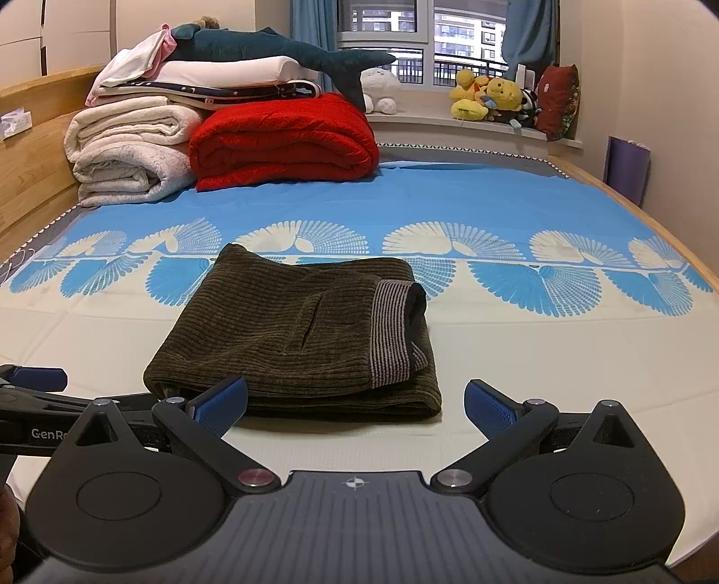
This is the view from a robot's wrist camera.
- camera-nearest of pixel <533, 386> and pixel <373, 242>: pixel <533, 386>
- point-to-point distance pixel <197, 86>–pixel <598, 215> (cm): 129.2
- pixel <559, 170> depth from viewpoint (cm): 113.4
